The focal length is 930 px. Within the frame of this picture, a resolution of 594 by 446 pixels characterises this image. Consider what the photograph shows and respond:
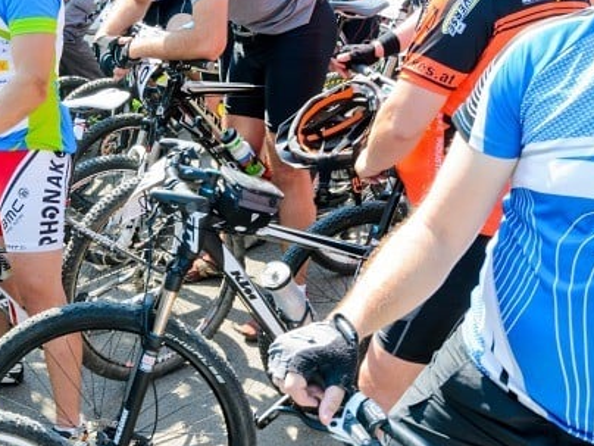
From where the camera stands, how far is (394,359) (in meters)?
3.03

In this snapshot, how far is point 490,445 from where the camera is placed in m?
2.23

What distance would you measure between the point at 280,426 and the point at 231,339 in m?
0.76

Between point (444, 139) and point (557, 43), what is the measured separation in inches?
51.1

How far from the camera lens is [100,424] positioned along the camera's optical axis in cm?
329

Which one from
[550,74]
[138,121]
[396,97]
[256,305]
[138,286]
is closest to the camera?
[550,74]

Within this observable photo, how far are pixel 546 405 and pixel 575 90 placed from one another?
26.6 inches

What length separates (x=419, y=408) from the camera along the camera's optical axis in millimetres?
2343

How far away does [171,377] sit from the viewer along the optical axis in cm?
323

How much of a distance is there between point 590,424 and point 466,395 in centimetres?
27

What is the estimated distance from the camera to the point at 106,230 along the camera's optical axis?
14.0 feet

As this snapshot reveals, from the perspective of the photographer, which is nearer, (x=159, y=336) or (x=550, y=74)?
(x=550, y=74)

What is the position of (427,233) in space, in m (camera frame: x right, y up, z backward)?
(0.28, -0.02, -2.12)

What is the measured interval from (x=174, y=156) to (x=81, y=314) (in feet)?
2.02

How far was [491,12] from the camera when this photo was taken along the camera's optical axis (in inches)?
115

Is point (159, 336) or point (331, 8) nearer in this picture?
point (159, 336)

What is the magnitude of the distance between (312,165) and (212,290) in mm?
977

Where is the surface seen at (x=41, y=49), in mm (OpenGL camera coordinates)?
(-898, 614, -3194)

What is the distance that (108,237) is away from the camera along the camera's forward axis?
13.9 feet

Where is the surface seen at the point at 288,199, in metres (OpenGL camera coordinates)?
(-0.05, 0.12, -4.71)

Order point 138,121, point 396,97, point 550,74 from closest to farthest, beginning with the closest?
point 550,74 < point 396,97 < point 138,121

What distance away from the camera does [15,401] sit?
3.80 m

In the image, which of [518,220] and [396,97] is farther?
[396,97]
